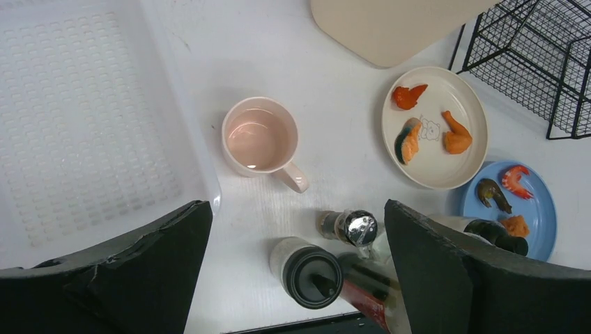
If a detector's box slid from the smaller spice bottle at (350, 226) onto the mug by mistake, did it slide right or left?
left
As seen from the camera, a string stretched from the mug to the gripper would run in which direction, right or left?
right
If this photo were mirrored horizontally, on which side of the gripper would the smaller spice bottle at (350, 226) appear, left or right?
left
